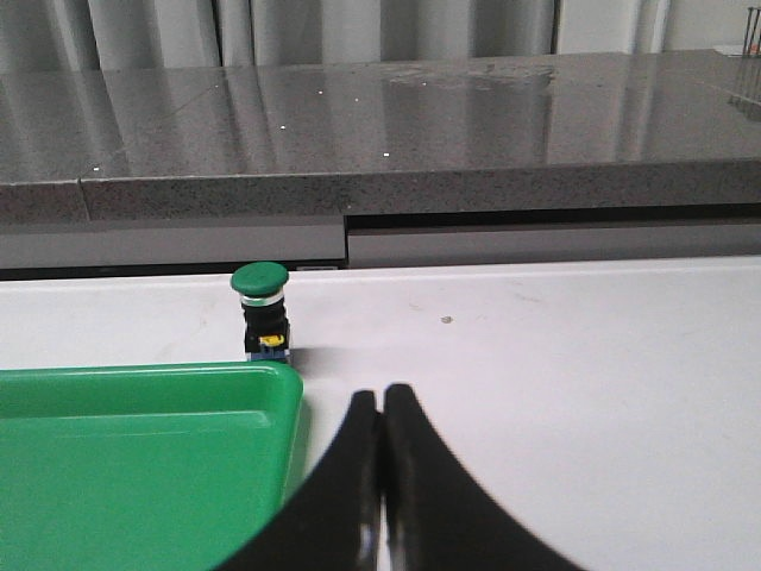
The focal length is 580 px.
Relative to the green button, the gripper is on the right.
The correct sideways move for the gripper to line up with the green tray at [151, 466] is to the left.
In this shot, the vertical image direction of the green tray at [151, 466] with respect to the green button is down.
